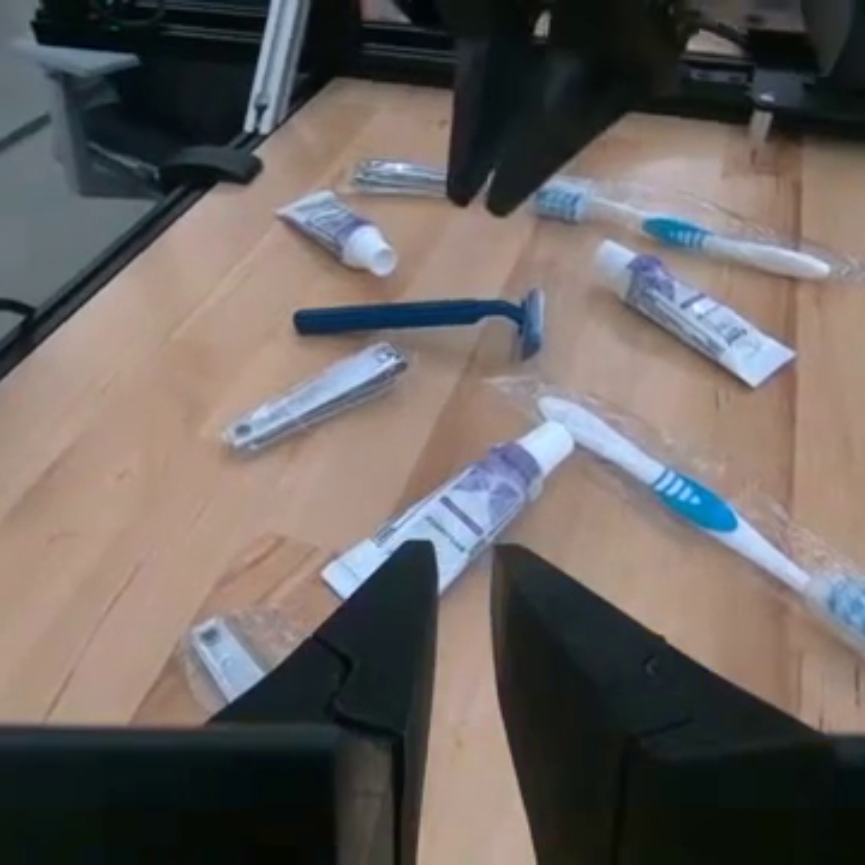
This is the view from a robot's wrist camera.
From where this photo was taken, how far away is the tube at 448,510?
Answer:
~27.1 centimeters
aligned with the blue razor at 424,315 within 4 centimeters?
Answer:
Yep
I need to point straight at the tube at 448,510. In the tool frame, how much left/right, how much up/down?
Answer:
0.4 centimeters to the right, 6.3 centimeters down
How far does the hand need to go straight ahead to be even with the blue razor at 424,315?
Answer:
~26.0 centimeters
